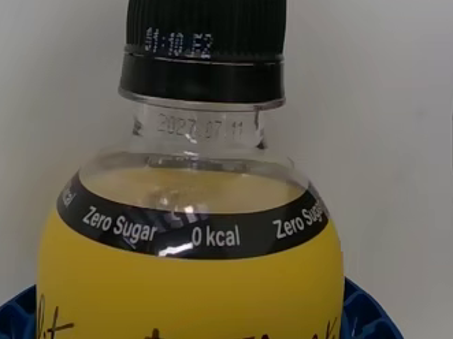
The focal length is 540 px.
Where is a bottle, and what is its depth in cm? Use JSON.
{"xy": [188, 313], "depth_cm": 9.6}
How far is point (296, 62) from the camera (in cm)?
15.4
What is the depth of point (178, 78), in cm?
10.5
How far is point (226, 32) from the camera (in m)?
0.103
